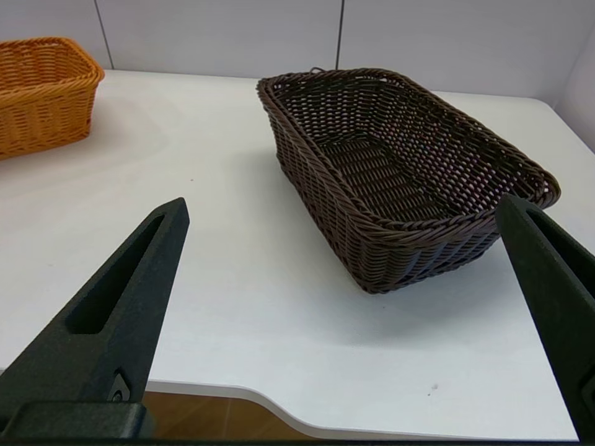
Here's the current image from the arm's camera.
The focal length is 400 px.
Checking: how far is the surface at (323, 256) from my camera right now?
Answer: Roughly 0.364 meters.
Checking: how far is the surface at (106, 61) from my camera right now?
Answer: Roughly 0.685 meters.
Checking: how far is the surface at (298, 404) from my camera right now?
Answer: Roughly 0.254 meters.
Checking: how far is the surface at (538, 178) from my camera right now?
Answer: Roughly 0.323 meters.
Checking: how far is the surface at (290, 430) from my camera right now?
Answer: Roughly 0.250 meters.
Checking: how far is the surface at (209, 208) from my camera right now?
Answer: Roughly 0.417 meters.
